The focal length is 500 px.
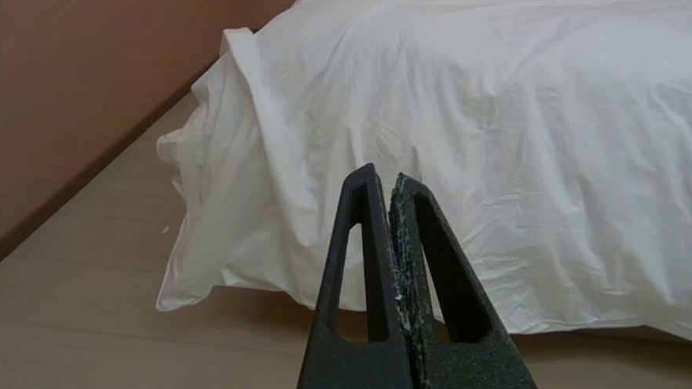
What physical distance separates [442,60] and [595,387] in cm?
65.7

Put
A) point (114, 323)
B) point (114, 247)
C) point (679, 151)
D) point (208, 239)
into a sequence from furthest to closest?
point (114, 247) > point (114, 323) > point (208, 239) > point (679, 151)

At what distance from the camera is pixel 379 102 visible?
745mm

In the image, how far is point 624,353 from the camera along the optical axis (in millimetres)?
969

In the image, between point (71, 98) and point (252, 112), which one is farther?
point (71, 98)

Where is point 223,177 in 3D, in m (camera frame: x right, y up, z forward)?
(-0.192, 0.026, 0.793)

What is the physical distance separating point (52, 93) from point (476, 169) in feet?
3.809

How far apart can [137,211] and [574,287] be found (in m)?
1.111

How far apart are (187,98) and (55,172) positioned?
82.7 centimetres

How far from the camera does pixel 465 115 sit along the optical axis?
0.727 meters

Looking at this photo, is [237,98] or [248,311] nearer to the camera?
[237,98]

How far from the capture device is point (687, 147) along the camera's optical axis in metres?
0.698

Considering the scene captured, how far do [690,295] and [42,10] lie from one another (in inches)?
59.89

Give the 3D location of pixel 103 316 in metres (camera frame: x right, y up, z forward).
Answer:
(-0.503, -0.252, 1.036)

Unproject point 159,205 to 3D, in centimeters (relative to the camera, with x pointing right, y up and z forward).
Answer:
(-51.9, -3.0, 140.2)

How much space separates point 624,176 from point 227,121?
60.0 centimetres

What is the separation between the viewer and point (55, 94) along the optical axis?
1350 millimetres

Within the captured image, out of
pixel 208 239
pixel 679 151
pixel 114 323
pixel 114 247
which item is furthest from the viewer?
pixel 114 247

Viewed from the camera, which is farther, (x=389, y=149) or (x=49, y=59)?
(x=49, y=59)

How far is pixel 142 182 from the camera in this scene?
1502 mm

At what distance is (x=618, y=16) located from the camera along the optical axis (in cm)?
82.2

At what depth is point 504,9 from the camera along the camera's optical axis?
2.738 ft

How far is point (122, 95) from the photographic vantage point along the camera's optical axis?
166.4 centimetres
